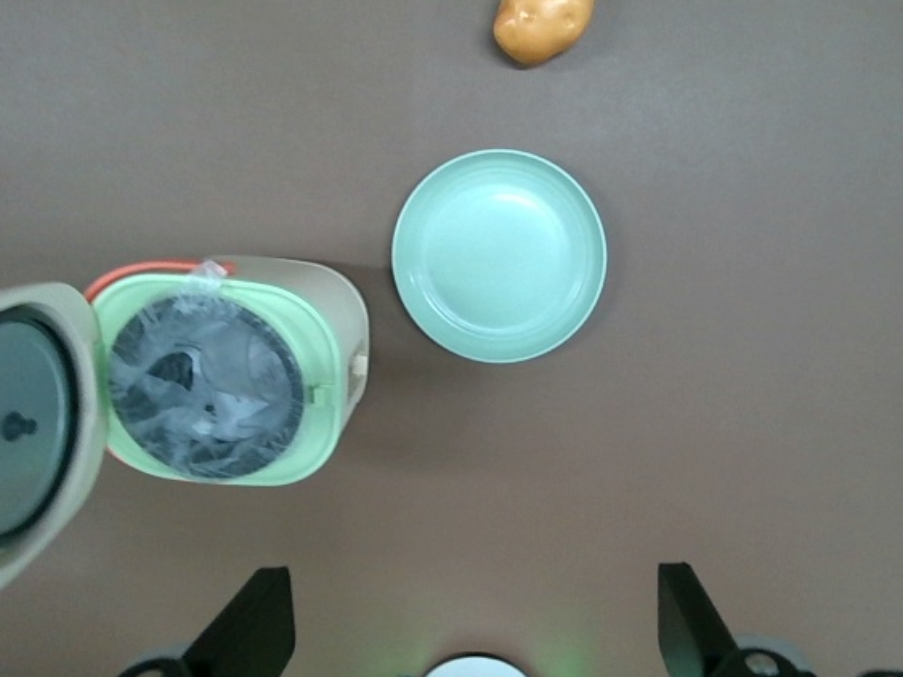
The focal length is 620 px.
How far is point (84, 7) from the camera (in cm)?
53.1
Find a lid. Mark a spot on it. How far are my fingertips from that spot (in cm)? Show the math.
Where the fingertips would meet: pixel (481, 558), depth: about 15.5 cm
Lid: pixel (52, 417), depth: about 40.8 cm
Forward = object depth - fingertip depth = 40.8 - 15.5 = 25.3 cm
Right of the fingertips: about -30.3 cm
Down from the fingertips: about -0.5 cm
Total distance = sqrt(forward^2 + right^2 + down^2) = sqrt(25.3^2 + (-30.3)^2 + (-0.5)^2) = 39.5 cm
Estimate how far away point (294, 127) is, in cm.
56.2
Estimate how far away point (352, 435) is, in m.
0.644
